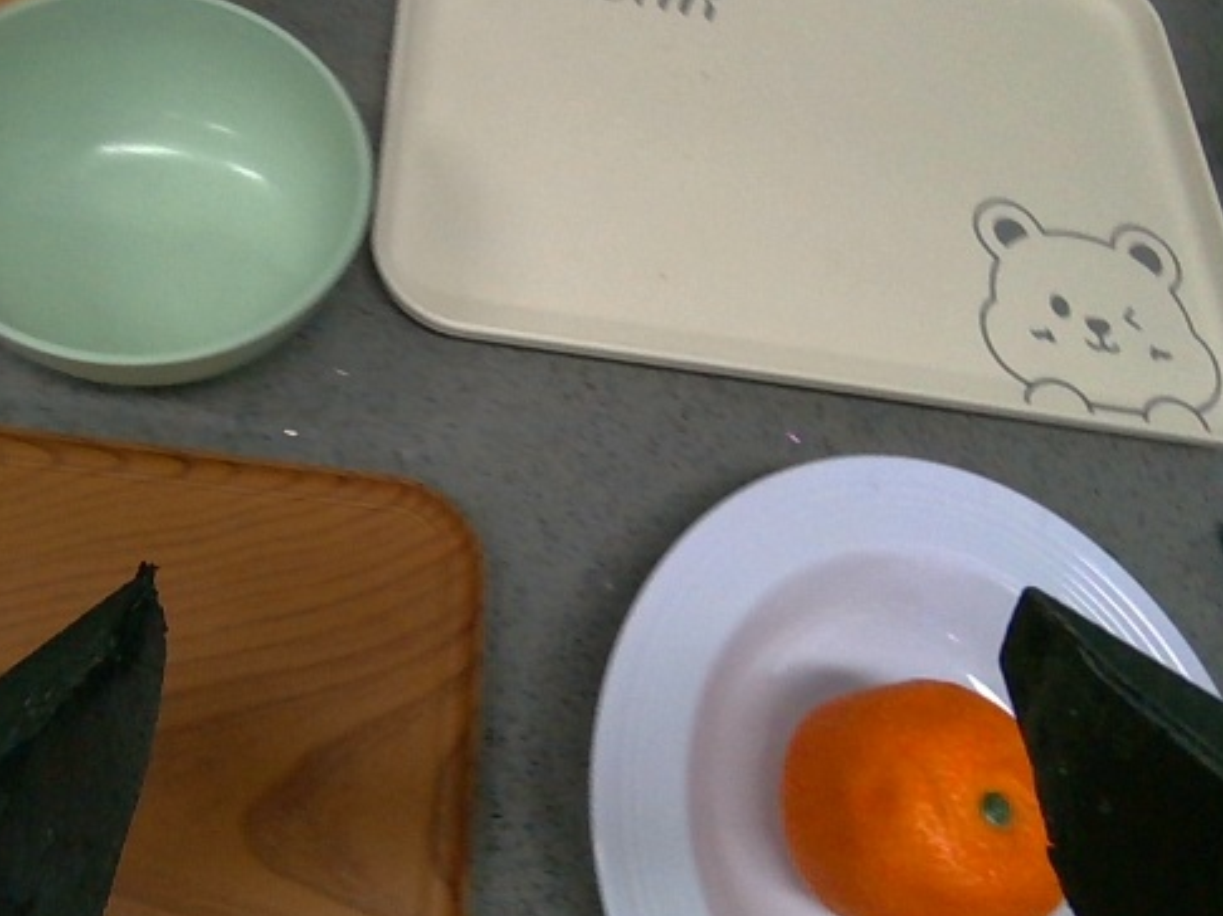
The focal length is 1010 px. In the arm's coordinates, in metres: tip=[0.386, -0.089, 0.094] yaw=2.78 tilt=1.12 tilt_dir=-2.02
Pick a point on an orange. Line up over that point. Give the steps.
Orange: pixel (917, 836)
Where the gripper would land: (361, 912)
Error right in the picture ≈ 0.132 m
Error up in the picture ≈ 0.015 m
Picture right, in the arm's axes = (cos(yaw), sin(yaw)) = (cos(2.78), sin(2.78)) = (-0.935, 0.354)
Picture up, in the arm's axes = (-sin(yaw), cos(yaw)) = (-0.354, -0.935)
Move = error right × picture right + error up × picture up = 0.132 × (-0.935, 0.354) + 0.015 × (-0.354, -0.935) = (-0.129, 0.033) m
Goal = tip + move = (0.386, -0.089) + (-0.129, 0.033) = (0.257, -0.056) m
Length of the move = √((-0.129)² + 0.033²) = 0.133 m
Lined up before the move (within 0.02 m)? 0.133 ≥ 0.02, so no
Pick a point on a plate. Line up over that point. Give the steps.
Plate: pixel (854, 572)
Where the gripper would land: (361, 912)
Error right in the picture ≈ 0.149 m
Error up in the picture ≈ 0.103 m
Picture right, in the arm's axes = (cos(yaw), sin(yaw)) = (cos(2.78), sin(2.78)) = (-0.935, 0.354)
Picture up, in the arm's axes = (-sin(yaw), cos(yaw)) = (-0.354, -0.935)
Move = error right × picture right + error up × picture up = 0.149 × (-0.935, 0.354) + 0.103 × (-0.354, -0.935) = (-0.176, -0.044) m
Goal = tip + move = (0.386, -0.089) + (-0.176, -0.044) = (0.210, -0.133) m
Length of the move = √((-0.176)² + (-0.044)²) = 0.181 m
Lined up before the move (within 0.02 m)? 0.181 ≥ 0.02, so no
